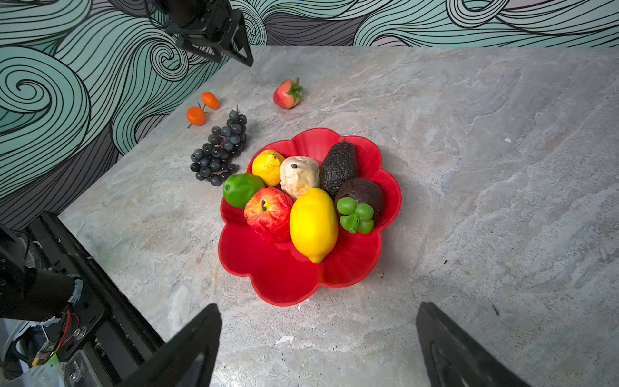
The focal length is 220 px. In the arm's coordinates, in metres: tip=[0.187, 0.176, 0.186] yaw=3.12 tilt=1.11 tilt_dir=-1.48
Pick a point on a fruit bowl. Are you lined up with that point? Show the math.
Fruit bowl: at (284, 277)
Going straight down, the gripper lands at: (352, 345)
Gap right in the picture ~ -0.076 m
Gap up in the picture ~ 0.064 m
Picture right, in the arm's axes = (cos(yaw), sin(yaw)) = (cos(3.12), sin(3.12)) = (-1.000, 0.022)
Picture up, in the arm's axes = (-sin(yaw), cos(yaw)) = (-0.022, -1.000)
Move = gap right * picture right + gap up * picture up = -0.076 * (-1.000, 0.022) + 0.064 * (-0.022, -1.000) = (0.075, -0.066) m
New position = tip + move = (0.187, 0.176) + (0.075, -0.066) = (0.262, 0.110) m
Distance to move = sqrt(0.075**2 + (-0.066)**2) = 0.100 m
Lined up (within 0.02 m)? 0.100 >= 0.02, so no
